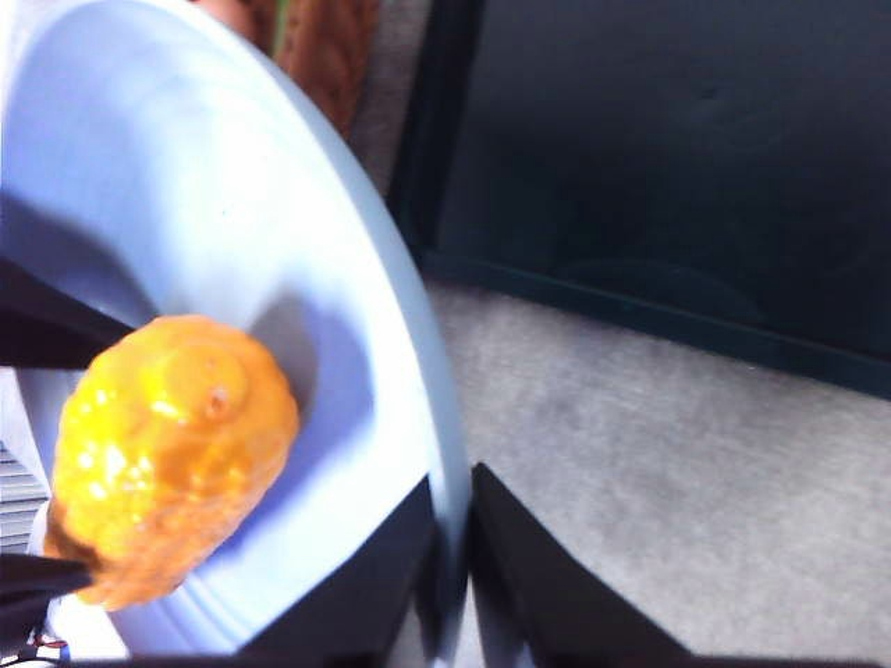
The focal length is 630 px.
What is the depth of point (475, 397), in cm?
26.4
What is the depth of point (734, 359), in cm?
20.4
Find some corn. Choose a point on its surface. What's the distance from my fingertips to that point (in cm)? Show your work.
Where the fingertips would meet: pixel (461, 482), depth ≈ 12.3 cm
Corn: pixel (169, 446), depth ≈ 12.0 cm
Ahead = object depth − fingertip depth = 12.0 − 12.3 = -0.3 cm
Right of the fingertips ≈ -5.6 cm
Down from the fingertips ≈ -0.8 cm
Distance = √(ahead² + right² + down²) = √((-0.3)² + (-5.6)² + (-0.8)²) = 5.7 cm
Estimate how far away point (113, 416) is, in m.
0.121
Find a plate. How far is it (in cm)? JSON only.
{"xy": [183, 183], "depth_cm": 15.5}
